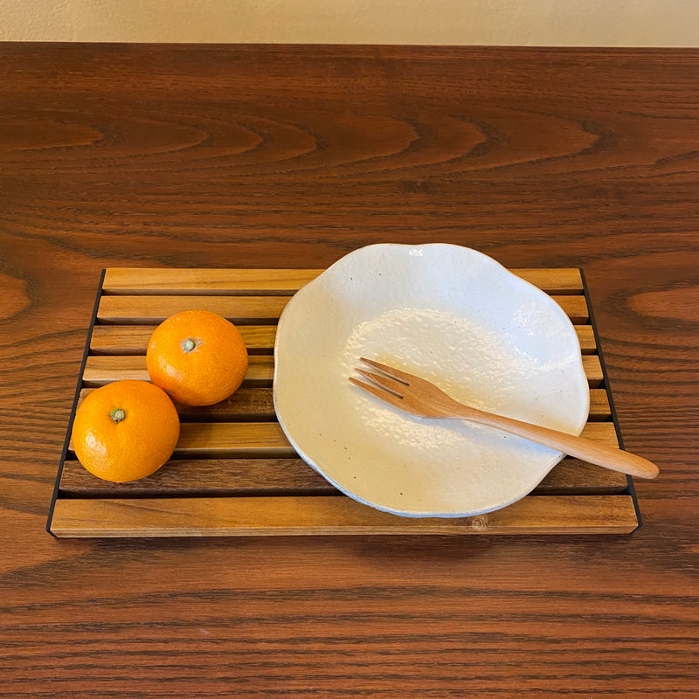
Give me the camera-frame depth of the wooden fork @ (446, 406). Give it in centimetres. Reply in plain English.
Measured from the camera, the wooden fork @ (446, 406) is 60.2 cm away.
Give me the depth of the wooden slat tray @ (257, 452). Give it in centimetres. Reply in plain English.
Measured from the camera, the wooden slat tray @ (257, 452) is 61.1 cm away.
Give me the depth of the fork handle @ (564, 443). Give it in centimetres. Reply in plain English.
Measured from the camera, the fork handle @ (564, 443) is 57.0 cm away.
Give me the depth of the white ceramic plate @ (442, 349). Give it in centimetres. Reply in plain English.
Measured from the camera, the white ceramic plate @ (442, 349) is 64.6 cm away.
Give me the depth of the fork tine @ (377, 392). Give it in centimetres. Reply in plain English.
Measured from the camera, the fork tine @ (377, 392) is 61.6 cm away.
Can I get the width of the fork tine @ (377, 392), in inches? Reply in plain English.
Width-wise, the fork tine @ (377, 392) comes in at 0.2 in.
